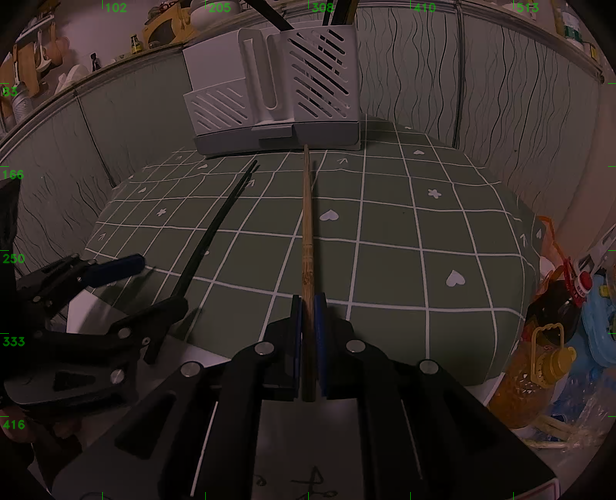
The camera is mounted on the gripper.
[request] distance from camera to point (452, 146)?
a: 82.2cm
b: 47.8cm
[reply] b
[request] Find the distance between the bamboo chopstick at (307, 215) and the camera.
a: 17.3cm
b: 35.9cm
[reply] a
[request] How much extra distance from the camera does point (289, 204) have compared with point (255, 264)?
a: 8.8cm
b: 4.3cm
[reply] b
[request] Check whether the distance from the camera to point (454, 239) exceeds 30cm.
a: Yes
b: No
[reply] b
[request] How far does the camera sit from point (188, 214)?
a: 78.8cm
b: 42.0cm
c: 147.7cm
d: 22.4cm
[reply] d
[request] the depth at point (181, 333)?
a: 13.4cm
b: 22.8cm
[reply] a
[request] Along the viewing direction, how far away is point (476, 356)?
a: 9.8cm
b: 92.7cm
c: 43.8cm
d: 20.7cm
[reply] a
